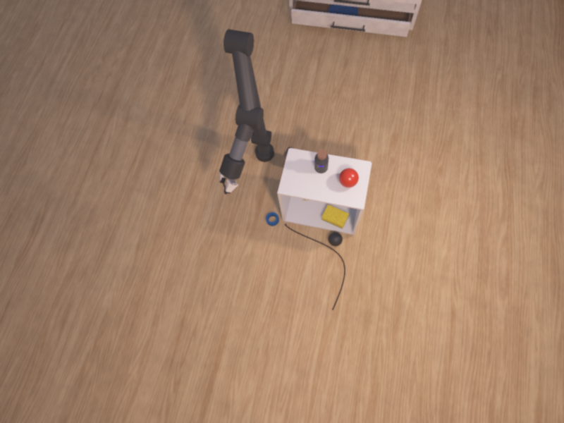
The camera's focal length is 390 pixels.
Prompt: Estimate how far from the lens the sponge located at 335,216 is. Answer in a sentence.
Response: The camera is separated from the sponge located at 335,216 by 5.1 feet.

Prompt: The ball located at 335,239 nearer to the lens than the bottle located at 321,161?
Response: nope

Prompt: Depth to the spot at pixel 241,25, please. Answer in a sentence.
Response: The depth of the spot at pixel 241,25 is 6.5 feet.

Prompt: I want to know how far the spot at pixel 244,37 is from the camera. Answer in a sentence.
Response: The distance from the camera to the spot at pixel 244,37 is 3.5 feet.

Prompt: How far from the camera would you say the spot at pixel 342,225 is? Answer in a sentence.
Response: From where the picture was taken, the spot at pixel 342,225 is about 5.0 feet away.

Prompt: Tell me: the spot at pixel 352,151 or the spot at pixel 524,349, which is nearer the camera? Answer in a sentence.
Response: From the camera's viewpoint, the closer of the spot at pixel 352,151 and the spot at pixel 524,349 is the spot at pixel 524,349.

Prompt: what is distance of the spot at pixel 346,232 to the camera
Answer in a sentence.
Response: As far as I can tell, the spot at pixel 346,232 is 5.1 feet from the camera.

